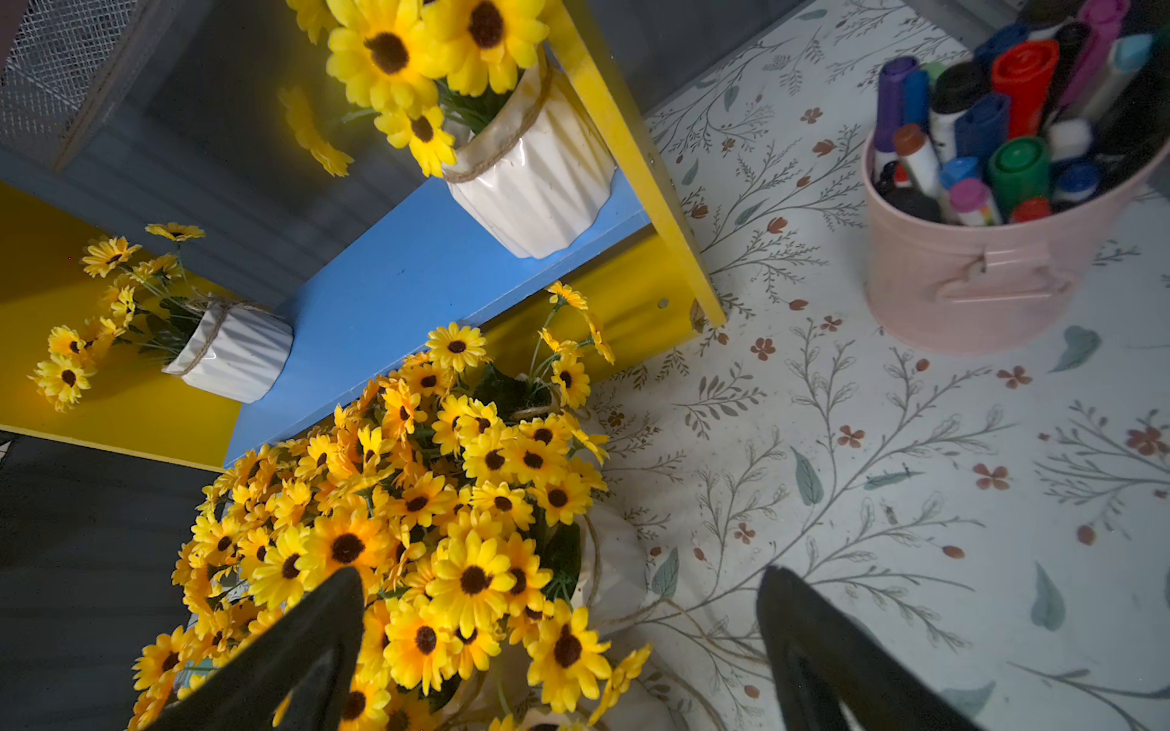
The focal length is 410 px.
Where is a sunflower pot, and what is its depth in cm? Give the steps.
Location: (530, 178)
Edge pixels: (493, 120), (596, 216)
Size in pixels = √((596 − 493)² + (216 − 120)²) = 141 px
True size ≈ 7.7 cm
Distance from the camera = focal length × true size ÷ size in pixels = 410 × 7.7 ÷ 141 = 22.4 cm
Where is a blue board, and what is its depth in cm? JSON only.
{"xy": [424, 272], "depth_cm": 35.0}
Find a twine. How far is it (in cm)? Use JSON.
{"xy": [485, 165], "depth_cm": 21.4}
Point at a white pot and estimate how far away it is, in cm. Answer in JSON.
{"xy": [237, 367], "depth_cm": 42.2}
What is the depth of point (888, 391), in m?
0.257
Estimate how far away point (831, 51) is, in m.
0.380
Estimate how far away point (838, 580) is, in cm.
23.5
